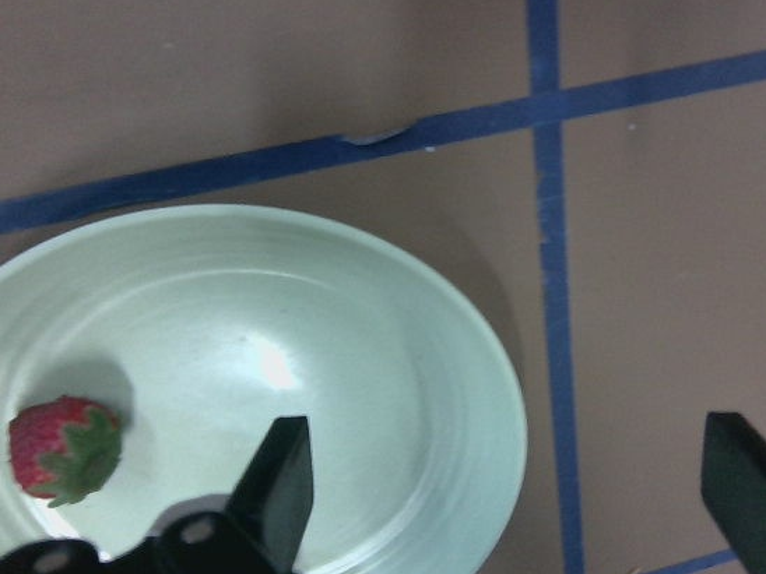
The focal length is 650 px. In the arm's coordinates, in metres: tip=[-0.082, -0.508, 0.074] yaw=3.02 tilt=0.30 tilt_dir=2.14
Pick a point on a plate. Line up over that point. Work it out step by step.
Plate: pixel (213, 321)
Spot straight below the gripper: (464, 322)
Offset right in the picture ≈ -0.078 m
Offset up in the picture ≈ 0.002 m
Picture right, in the arm's axes = (cos(yaw), sin(yaw)) = (cos(3.02), sin(3.02)) = (-0.993, 0.121)
Picture up, in the arm's axes = (-sin(yaw), cos(yaw)) = (-0.121, -0.993)
Move = offset right * picture right + offset up * picture up = -0.078 * (-0.993, 0.121) + 0.002 * (-0.121, -0.993) = (0.077, -0.011) m
Goal = tip + move = (-0.082, -0.508) + (0.077, -0.011) = (-0.005, -0.519) m
Length of the move = sqrt(0.077^2 + (-0.011)^2) = 0.078 m
Lined up already (within 0.02 m)? 0.078 >= 0.02, so no
